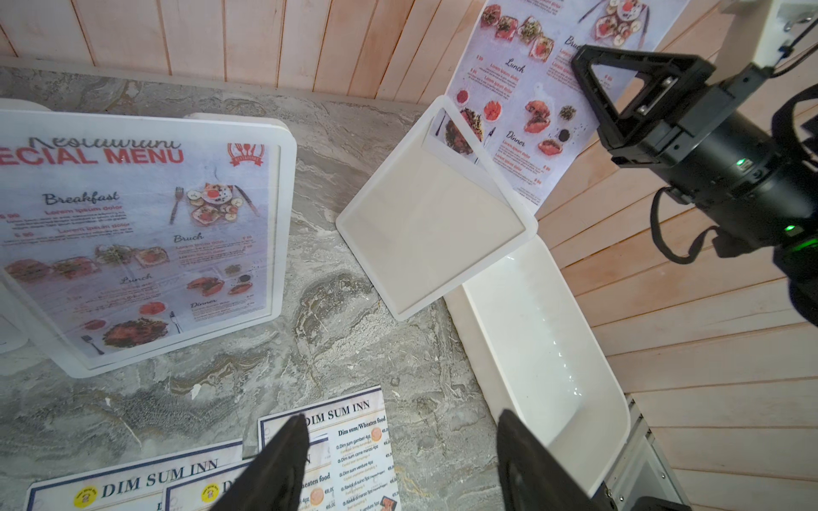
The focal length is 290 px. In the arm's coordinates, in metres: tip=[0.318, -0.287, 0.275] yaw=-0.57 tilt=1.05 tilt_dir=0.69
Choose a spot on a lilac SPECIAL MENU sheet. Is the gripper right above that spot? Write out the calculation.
Lilac SPECIAL MENU sheet: pixel (518, 87)
Where the gripper would land: (285, 428)
Gap right in the picture ≈ 0.117 m
Gap up in the picture ≈ 0.252 m
Picture right, in the arm's axes = (cos(yaw), sin(yaw)) = (cos(-0.57), sin(-0.57)) = (0.842, -0.540)
Picture up, in the arm's axes = (-sin(yaw), cos(yaw)) = (0.540, 0.842)
Move = gap right × picture right + gap up × picture up = 0.117 × (0.842, -0.540) + 0.252 × (0.540, 0.842) = (0.235, 0.149) m
Target = tip + move = (0.318, -0.287) + (0.235, 0.149) = (0.553, -0.138) m
Distance to move = √(0.235² + 0.149²) = 0.278 m
Lined up (within 0.02 m)? 0.278 ≥ 0.02, so no
